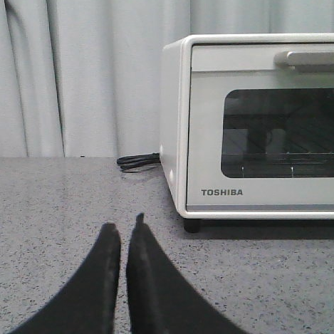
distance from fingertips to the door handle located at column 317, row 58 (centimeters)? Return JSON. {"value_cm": 26}
